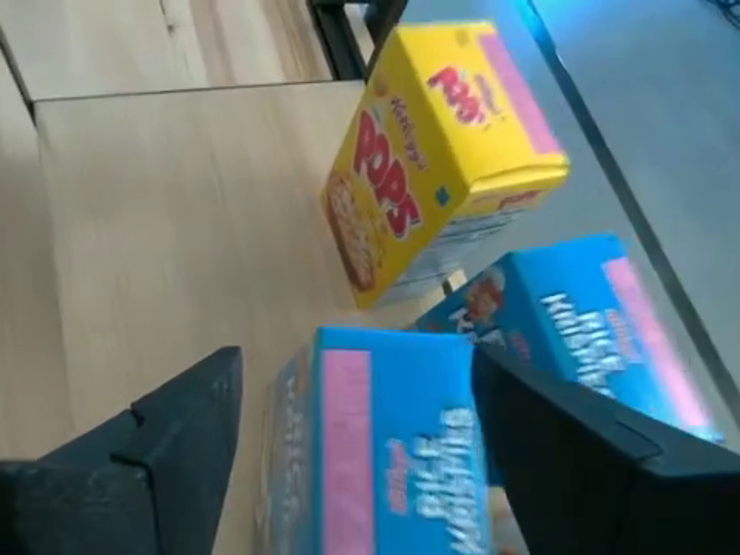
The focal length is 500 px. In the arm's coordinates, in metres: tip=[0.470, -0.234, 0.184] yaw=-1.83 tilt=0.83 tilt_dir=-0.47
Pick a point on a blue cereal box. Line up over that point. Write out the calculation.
Blue cereal box: at (393, 447)
Going straight down, the gripper lands at: (344, 382)
Gap right in the picture ≈ 0.012 m
Gap up in the picture ≈ -0.014 m
Picture right, in the arm's axes = (cos(yaw), sin(yaw)) = (cos(-1.83), sin(-1.83)) = (-0.256, -0.967)
Picture up, in the arm's axes = (-sin(yaw), cos(yaw)) = (0.967, -0.256)
Move = gap right × picture right + gap up × picture up = 0.012 × (-0.256, -0.967) + (-0.014) × (0.967, -0.256) = (-0.017, -0.008) m
New position = tip + move = (0.470, -0.234) + (-0.017, -0.008) = (0.453, -0.242) m
Distance to move = √((-0.017)² + (-0.008)²) = 0.019 m
Already lined up (within 0.02 m)? 0.019 < 0.02, so yes
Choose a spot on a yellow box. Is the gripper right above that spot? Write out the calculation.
Yellow box: at (441, 147)
Going straight down, the gripper lands at: (344, 382)
Gap right in the picture ≈ 0.036 m
Gap up in the picture ≈ 0.083 m
Picture right, in the arm's axes = (cos(yaw), sin(yaw)) = (cos(-1.83), sin(-1.83)) = (-0.256, -0.967)
Picture up, in the arm's axes = (-sin(yaw), cos(yaw)) = (0.967, -0.256)
Move = gap right × picture right + gap up × picture up = 0.036 × (-0.256, -0.967) + 0.083 × (0.967, -0.256) = (0.071, -0.056) m
New position = tip + move = (0.470, -0.234) + (0.071, -0.056) = (0.541, -0.290) m
Distance to move = √(0.071² + (-0.056)²) = 0.090 m
Lined up (within 0.02 m)? 0.090 ≥ 0.02, so no
